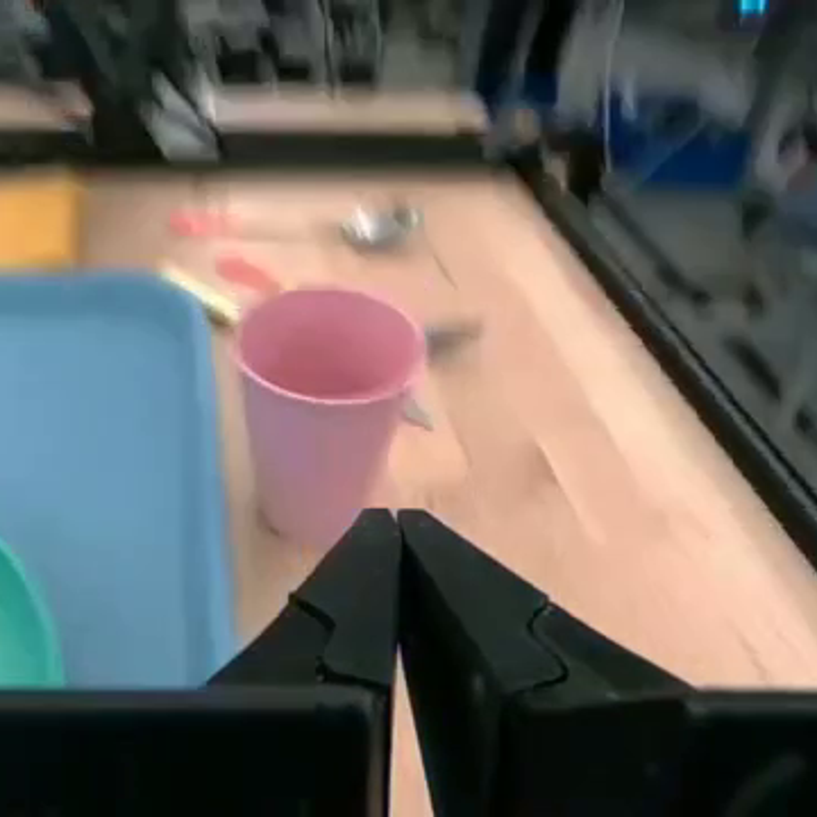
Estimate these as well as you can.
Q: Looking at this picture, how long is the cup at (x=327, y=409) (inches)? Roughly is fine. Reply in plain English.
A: The physical length of the cup at (x=327, y=409) comes to roughly 4 inches.
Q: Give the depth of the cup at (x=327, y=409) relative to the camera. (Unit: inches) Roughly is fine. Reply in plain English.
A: From where the picture was taken, the cup at (x=327, y=409) is about 11 inches away.
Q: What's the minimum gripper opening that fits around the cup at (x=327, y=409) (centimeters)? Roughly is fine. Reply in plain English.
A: A gripper closing on the cup at (x=327, y=409) needs an opening of about 7 centimeters.
